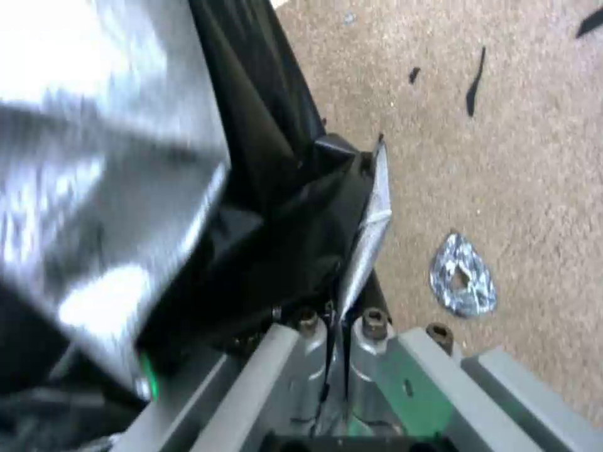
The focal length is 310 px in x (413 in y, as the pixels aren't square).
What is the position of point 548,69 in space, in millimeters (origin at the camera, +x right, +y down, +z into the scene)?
(251, -120, 306)

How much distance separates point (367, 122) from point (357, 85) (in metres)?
0.036

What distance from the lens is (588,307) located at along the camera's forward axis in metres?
0.295

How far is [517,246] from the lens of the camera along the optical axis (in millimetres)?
314

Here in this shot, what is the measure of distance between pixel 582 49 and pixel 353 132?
0.756ft

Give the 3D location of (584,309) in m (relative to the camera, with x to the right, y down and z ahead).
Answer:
(0.277, 0.060, 0.296)

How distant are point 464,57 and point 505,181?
0.111 metres

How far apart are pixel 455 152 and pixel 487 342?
0.156 m

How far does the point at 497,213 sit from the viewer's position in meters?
0.321

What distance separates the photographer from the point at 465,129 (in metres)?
0.331

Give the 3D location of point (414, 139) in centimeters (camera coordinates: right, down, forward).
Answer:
(12.8, -7.6, 34.7)

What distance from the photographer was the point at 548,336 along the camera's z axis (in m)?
0.304

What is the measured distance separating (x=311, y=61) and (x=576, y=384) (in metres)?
0.386

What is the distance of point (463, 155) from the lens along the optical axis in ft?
1.086

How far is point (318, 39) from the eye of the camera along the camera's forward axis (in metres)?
0.385

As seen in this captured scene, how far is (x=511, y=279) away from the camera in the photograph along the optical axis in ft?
1.033

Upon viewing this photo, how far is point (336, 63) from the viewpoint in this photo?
1.233 ft

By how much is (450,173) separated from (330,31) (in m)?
0.195
